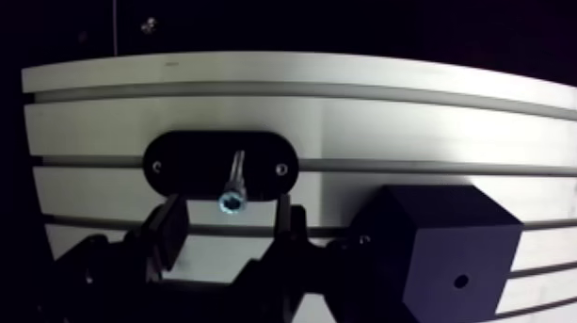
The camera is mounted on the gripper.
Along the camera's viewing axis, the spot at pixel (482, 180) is 24.5 centimetres out.
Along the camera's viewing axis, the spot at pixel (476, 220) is 18.6 centimetres out.
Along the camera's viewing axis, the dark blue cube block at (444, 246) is 18.1 centimetres out.
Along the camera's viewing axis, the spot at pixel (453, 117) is 23.2 centimetres out.
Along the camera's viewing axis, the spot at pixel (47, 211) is 24.8 centimetres out.
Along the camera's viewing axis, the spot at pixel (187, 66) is 22.2 centimetres out.
